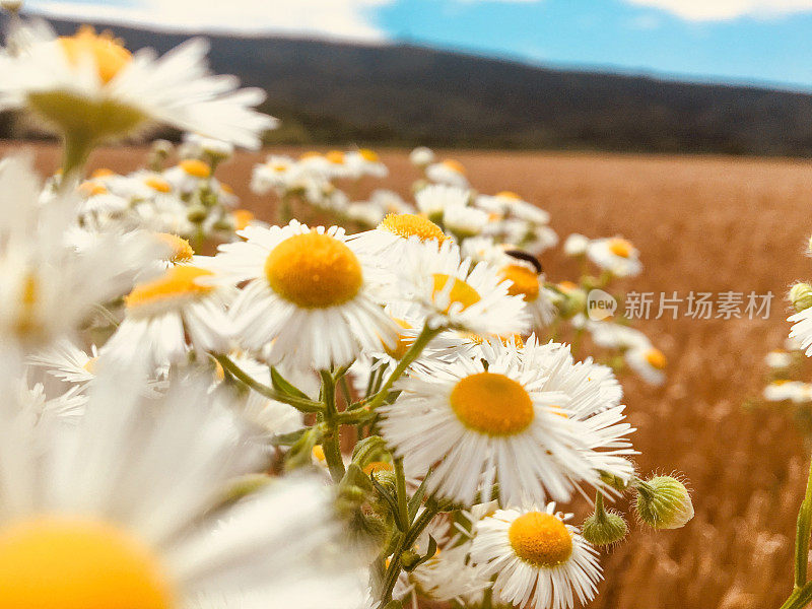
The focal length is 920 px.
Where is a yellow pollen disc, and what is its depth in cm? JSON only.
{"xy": [314, 271], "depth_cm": 7.1}
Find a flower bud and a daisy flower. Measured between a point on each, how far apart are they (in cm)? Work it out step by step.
Flower bud: pixel (664, 502), depth ≈ 8.8 cm
Daisy flower: pixel (494, 427), depth ≈ 7.0 cm
Difference across the image ≈ 2.0 cm
Depth difference = 8.8 − 7.0 = 1.8 cm
Distance = √(difference across the image² + depth difference²) = √(2.0² + 1.8²) = 2.7 cm
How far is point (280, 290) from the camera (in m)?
0.072
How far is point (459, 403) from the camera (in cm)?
7.1
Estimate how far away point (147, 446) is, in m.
0.047
